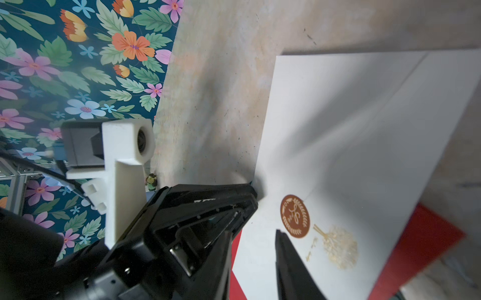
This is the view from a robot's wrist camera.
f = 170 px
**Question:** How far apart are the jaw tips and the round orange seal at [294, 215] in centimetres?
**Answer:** Roughly 5.5 centimetres.

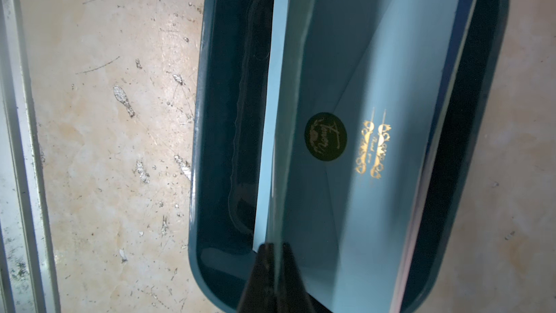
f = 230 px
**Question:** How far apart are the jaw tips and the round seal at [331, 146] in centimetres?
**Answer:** Roughly 7.1 centimetres.

